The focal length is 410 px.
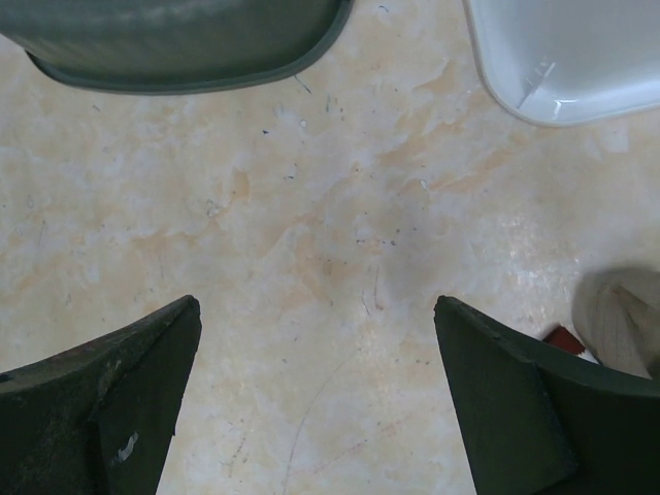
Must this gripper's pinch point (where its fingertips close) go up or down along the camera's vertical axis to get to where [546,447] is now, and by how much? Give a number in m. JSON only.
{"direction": "down", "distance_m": 0.018}

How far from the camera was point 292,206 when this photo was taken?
0.260m

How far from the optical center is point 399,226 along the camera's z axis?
0.806 feet

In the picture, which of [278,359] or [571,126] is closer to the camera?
[571,126]

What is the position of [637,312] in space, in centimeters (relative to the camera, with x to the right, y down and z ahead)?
(16.0, 3.2, 20.7)

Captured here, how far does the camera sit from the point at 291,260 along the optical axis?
26.2cm

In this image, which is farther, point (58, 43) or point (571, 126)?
point (58, 43)

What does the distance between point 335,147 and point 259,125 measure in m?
0.054

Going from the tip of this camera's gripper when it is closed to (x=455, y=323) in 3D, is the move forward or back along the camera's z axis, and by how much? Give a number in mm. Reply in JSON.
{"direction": "back", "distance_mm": 21}

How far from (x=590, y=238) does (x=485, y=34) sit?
12.9 cm

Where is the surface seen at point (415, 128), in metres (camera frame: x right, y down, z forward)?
(0.051, -0.073, 0.241)

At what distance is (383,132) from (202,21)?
11.7 cm

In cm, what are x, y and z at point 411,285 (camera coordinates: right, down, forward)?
(5.0, 2.1, 24.6)

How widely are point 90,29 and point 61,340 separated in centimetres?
22.2

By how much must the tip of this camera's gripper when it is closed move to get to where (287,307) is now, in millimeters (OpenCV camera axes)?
(-24, 17, 115)

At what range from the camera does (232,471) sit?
11.00 inches

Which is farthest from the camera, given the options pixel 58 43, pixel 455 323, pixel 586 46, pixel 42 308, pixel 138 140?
pixel 42 308

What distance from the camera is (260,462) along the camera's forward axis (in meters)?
0.274

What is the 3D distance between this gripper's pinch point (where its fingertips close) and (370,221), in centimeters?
11.1

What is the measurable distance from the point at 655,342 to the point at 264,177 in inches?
9.36

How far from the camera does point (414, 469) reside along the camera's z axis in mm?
251

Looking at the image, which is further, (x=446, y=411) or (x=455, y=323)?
(x=446, y=411)

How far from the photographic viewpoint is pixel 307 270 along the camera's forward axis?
0.260 meters

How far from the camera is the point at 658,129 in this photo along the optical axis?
213mm

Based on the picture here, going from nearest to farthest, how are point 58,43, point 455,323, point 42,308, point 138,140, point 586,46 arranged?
point 455,323
point 586,46
point 58,43
point 138,140
point 42,308

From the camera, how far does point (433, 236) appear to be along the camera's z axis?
24.2cm

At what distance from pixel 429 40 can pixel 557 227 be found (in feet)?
0.431
